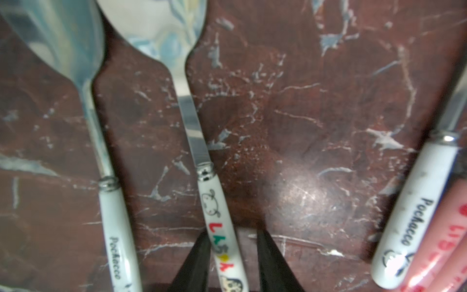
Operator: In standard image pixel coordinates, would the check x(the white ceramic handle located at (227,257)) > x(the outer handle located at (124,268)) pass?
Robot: yes
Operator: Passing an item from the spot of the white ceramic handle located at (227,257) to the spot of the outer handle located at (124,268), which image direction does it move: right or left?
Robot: left
